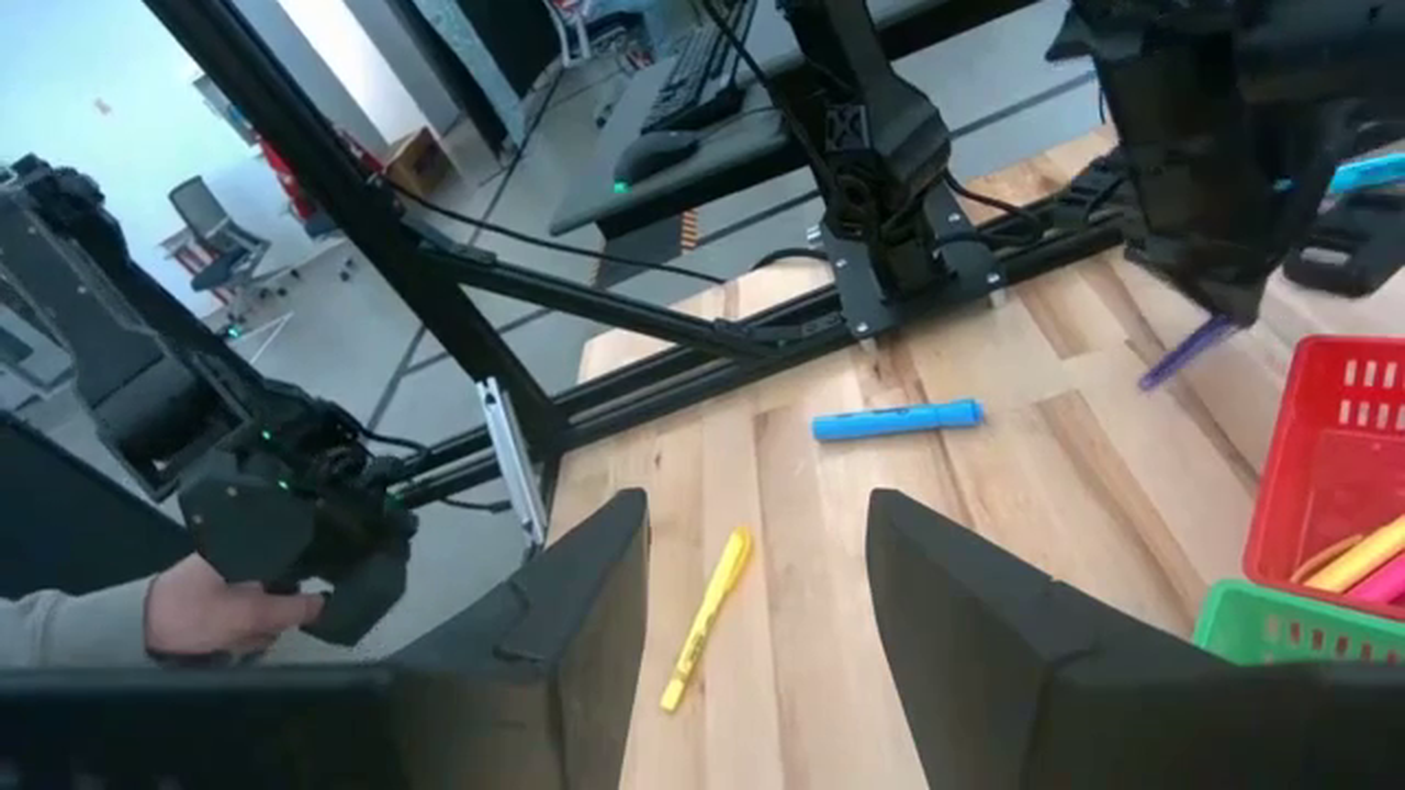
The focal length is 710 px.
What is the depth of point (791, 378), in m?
0.620
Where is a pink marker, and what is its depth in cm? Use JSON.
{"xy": [1384, 584], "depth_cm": 30.9}
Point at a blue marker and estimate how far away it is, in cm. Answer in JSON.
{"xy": [945, 415], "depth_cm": 49.2}
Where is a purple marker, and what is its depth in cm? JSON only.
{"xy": [1217, 328], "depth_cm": 42.4}
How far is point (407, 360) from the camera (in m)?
3.404
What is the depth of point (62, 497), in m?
1.939
